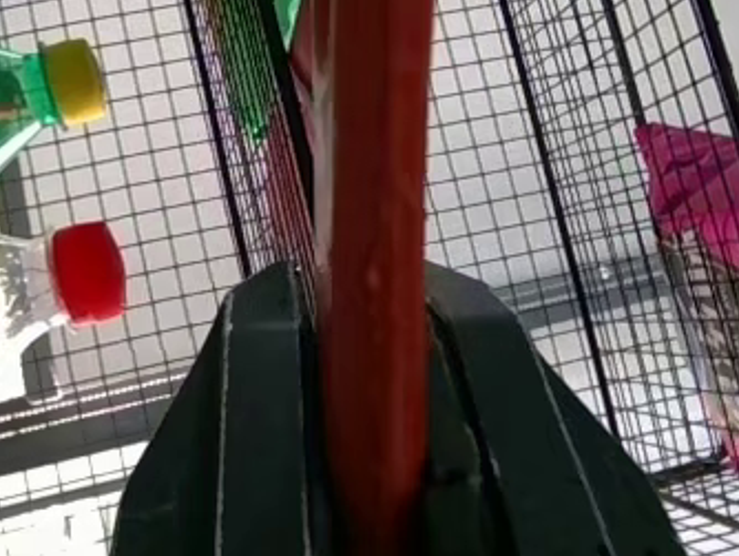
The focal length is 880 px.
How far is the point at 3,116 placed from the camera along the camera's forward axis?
0.277 meters

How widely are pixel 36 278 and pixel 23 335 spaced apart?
19 millimetres

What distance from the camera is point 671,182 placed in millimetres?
346

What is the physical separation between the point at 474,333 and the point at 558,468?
0.014 m

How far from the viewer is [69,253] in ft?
0.784

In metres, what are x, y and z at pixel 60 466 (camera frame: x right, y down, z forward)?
(-0.265, 0.162, 0.732)

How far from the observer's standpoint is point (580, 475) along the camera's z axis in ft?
0.219

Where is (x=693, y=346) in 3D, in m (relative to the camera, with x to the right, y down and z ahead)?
(0.119, 0.024, 0.344)

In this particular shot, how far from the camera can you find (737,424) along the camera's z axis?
1.093 ft

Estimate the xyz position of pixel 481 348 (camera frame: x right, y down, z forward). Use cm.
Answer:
(0.9, 0.6, 7.6)

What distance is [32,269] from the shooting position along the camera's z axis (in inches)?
9.72

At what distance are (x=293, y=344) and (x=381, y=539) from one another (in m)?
0.018

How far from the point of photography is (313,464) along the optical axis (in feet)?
0.218

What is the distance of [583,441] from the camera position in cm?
7.0

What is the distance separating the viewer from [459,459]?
2.65 inches

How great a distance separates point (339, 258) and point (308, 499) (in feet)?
0.057
